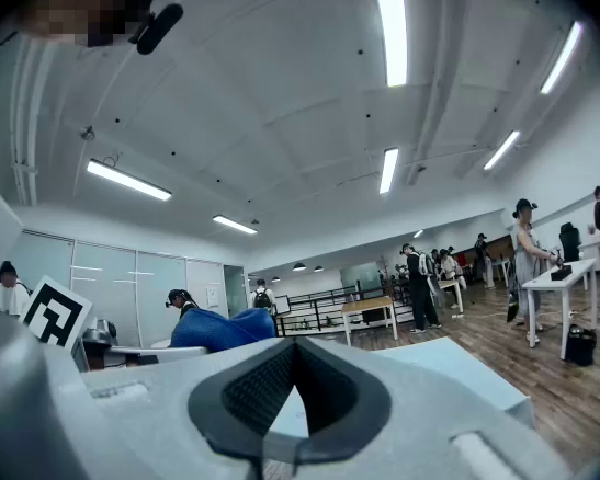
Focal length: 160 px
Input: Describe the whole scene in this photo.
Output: A wide, distorted view shows a large indoor room with a white ceiling, long bright lights and a wood-look floor. Several people stand or work around light-colored tables, some wearing headgear. In the foreground is a grey gripper with dark jaws, with a bright blue item and a black-and-white square marker beyond it.
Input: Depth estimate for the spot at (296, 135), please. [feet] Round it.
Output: 9ft
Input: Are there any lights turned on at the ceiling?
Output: Yes, several long lights on the ceiling are glowing.
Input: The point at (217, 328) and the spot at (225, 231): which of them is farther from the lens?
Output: the spot at (225, 231)
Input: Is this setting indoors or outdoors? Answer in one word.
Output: Indoors
